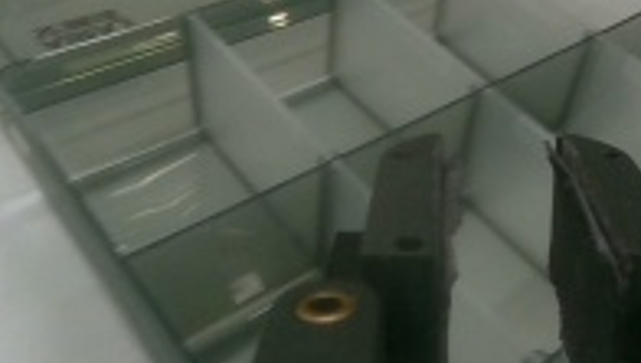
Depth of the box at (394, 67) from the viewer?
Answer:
8.2 inches
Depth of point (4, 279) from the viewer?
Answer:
7.2 inches
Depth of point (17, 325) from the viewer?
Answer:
6.9 inches
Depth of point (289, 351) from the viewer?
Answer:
2.6 inches
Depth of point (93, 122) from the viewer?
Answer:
8.0 inches
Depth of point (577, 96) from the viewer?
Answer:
8.4 inches
